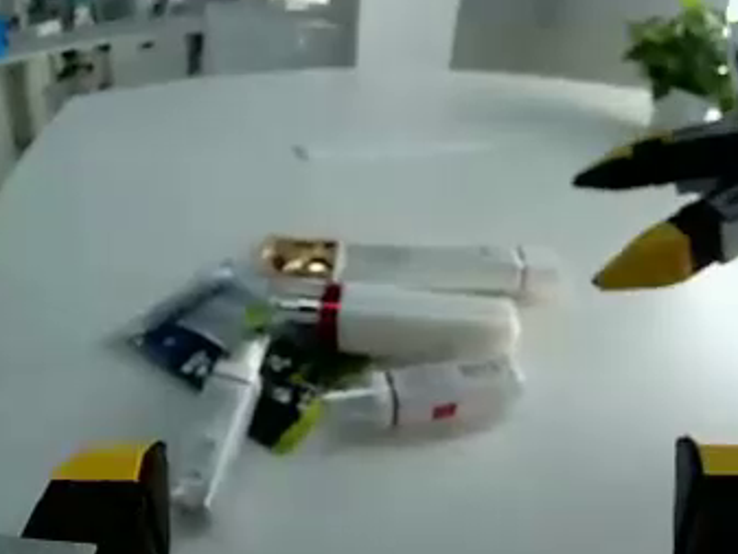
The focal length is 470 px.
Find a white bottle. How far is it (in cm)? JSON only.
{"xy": [410, 397], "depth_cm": 25.1}
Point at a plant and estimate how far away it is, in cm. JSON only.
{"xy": [682, 49], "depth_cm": 83.5}
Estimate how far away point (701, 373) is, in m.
0.316
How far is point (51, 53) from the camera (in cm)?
169.9
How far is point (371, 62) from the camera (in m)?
2.755
